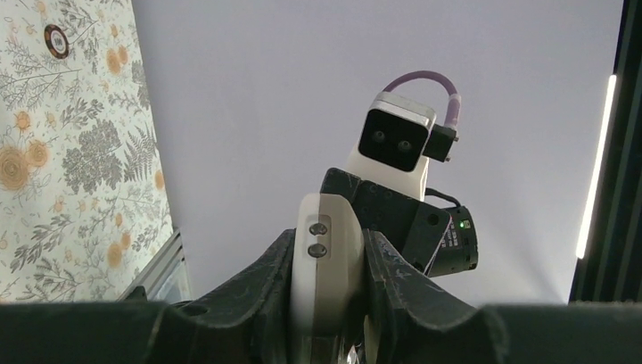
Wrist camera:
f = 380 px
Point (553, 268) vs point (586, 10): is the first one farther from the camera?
yes

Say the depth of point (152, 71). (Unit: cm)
76.3 cm

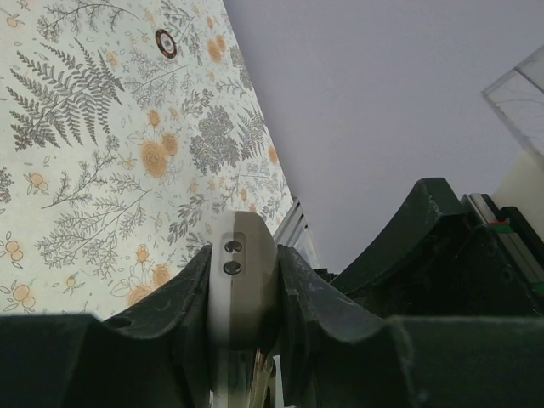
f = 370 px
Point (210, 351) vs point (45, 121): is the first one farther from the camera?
no

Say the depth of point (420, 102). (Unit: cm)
68.8 cm

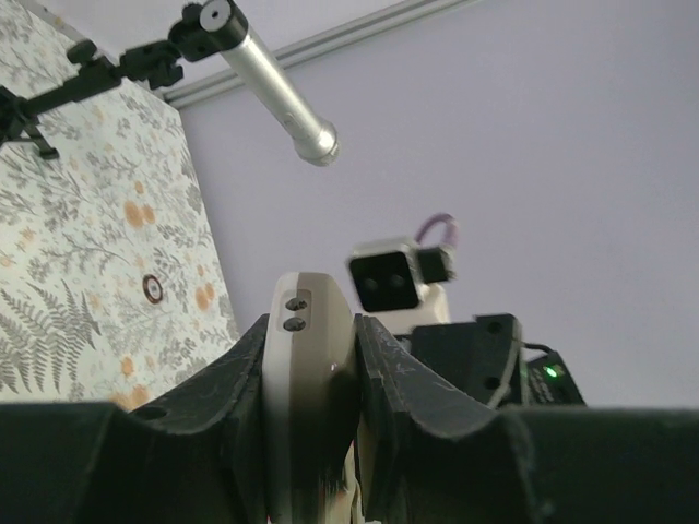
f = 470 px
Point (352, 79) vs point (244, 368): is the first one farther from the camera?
yes

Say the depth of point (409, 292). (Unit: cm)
28.6 cm

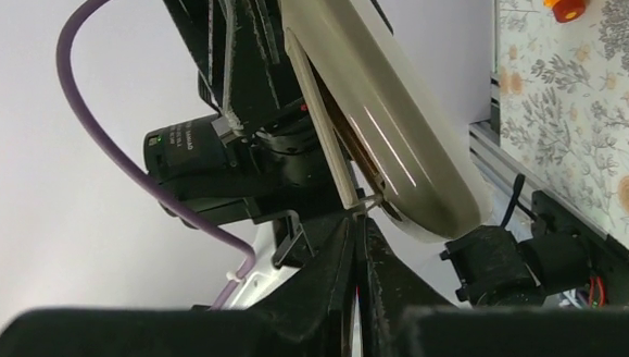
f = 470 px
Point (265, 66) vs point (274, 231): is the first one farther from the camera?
no

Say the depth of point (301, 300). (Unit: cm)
8.2 cm

